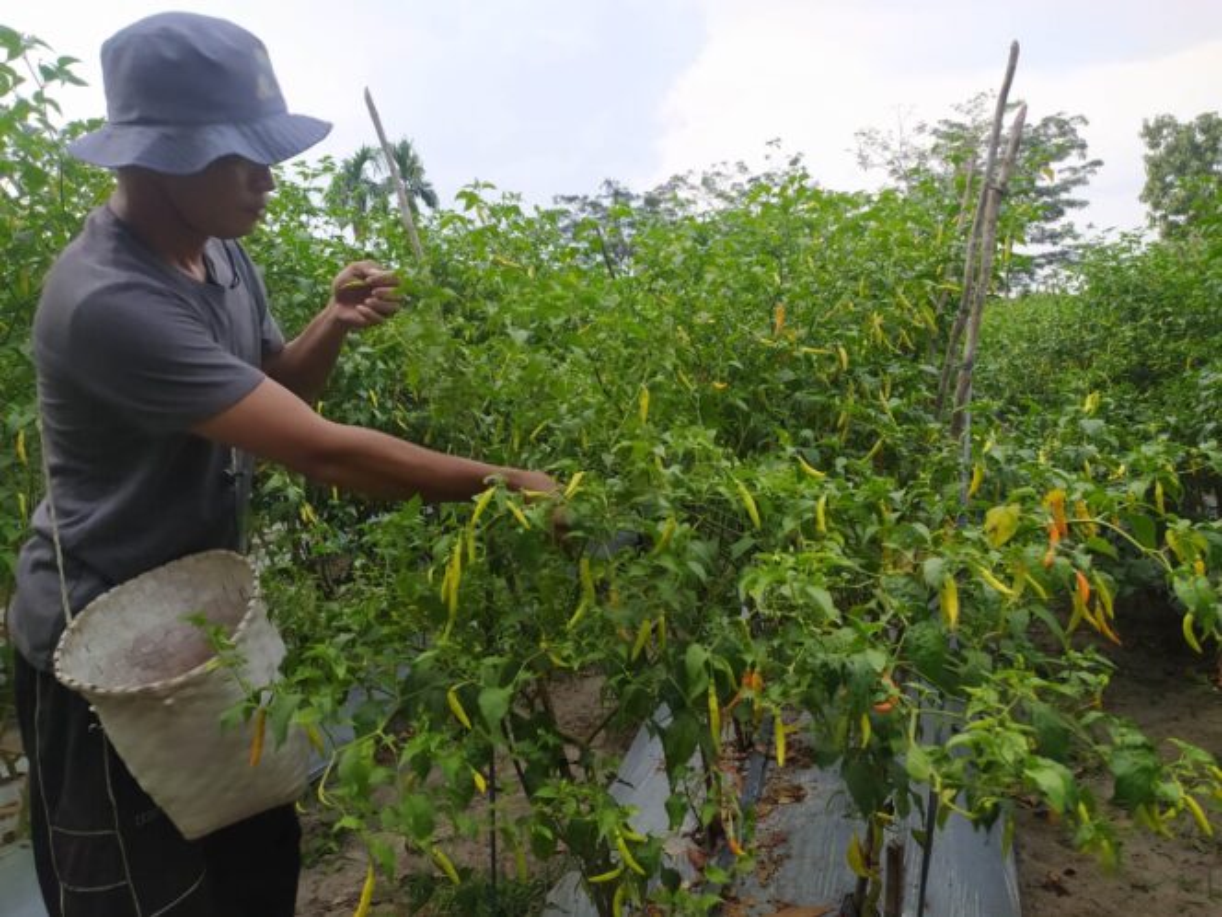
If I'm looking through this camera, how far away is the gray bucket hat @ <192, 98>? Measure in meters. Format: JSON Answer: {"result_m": 1.64}
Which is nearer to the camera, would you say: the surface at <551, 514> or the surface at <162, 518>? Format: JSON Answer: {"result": "surface at <551, 514>"}
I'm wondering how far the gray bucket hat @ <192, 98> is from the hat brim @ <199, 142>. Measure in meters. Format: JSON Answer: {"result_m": 0.06}
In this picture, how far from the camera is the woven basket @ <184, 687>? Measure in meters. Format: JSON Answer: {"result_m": 1.58}
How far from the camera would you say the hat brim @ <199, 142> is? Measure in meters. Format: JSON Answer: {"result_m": 1.63}
